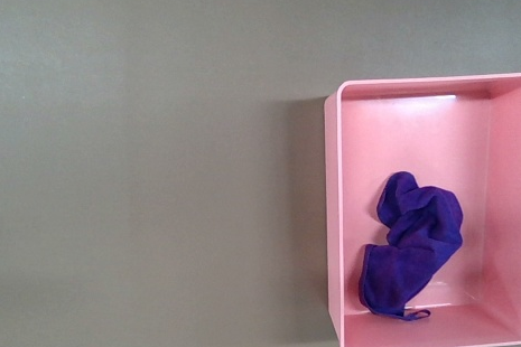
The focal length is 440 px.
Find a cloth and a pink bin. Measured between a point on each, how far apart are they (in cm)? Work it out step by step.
Cloth: at (421, 216), depth ≈ 55.5 cm
Pink bin: at (471, 133), depth ≈ 57.5 cm
Gap across the image ≈ 13.3 cm
Depth gap = 57.5 - 55.5 = 2.0 cm
Total distance = √(gap across the image² + depth gap²) = √(13.3² + 2.0²) = 13.4 cm
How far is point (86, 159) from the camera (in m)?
0.55
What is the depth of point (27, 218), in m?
0.56
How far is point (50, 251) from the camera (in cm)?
56.8
